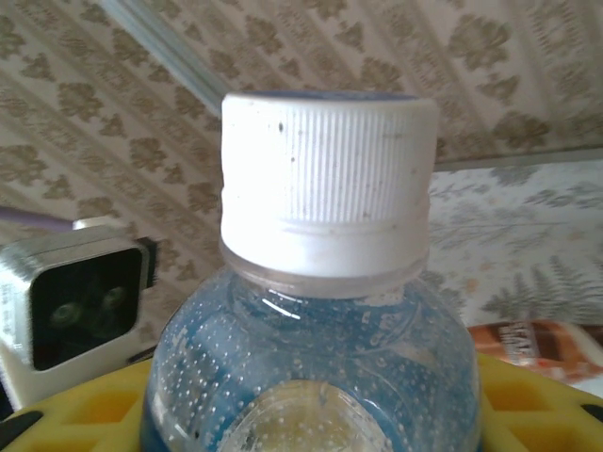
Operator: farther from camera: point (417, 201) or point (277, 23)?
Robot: As for point (417, 201) and point (277, 23), the farther away is point (277, 23).
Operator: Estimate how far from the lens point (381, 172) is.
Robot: The distance between the lens and point (381, 172) is 6.1 cm.
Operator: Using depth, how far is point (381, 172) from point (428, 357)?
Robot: Point (381, 172) and point (428, 357) are 3.6 cm apart.
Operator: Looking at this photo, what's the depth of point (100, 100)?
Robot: Point (100, 100) sits 64.1 cm from the camera.
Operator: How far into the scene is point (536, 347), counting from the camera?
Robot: The camera's distance to point (536, 347) comes out to 28.2 cm.
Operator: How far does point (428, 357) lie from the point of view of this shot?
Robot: The range from the camera to point (428, 357) is 6.8 cm.
